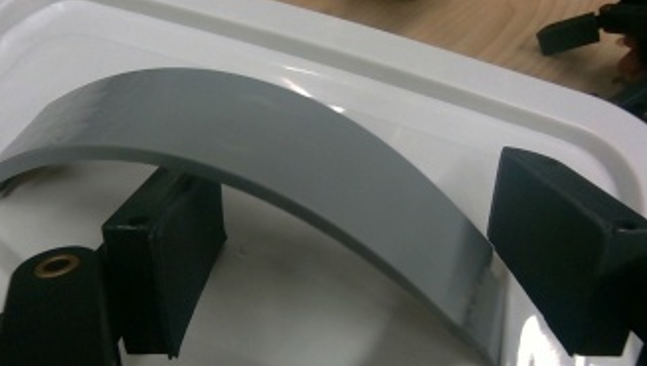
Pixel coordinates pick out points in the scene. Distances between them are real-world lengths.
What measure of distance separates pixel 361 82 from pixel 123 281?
0.351ft

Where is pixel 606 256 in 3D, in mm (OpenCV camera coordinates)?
(43, 11, 66)

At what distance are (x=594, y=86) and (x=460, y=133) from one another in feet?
0.862

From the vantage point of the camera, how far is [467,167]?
13.0cm

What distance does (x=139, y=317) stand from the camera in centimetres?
6.6

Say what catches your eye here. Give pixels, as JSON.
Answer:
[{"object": "grey arched handle", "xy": [295, 137]}]

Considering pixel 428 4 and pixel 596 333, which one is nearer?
pixel 596 333

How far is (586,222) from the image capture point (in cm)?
6.9

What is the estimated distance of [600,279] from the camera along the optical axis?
6.7 cm

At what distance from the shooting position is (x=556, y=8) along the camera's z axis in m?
0.373

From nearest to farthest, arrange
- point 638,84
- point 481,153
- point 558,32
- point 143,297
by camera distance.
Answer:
point 143,297 → point 481,153 → point 638,84 → point 558,32

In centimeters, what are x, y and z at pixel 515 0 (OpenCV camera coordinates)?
(17.0, -16.1, 37.3)

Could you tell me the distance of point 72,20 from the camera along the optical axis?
141 millimetres

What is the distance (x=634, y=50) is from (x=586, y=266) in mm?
324

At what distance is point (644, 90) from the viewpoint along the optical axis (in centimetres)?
24.8

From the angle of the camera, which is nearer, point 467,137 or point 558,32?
point 467,137

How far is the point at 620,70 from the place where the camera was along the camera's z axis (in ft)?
1.057
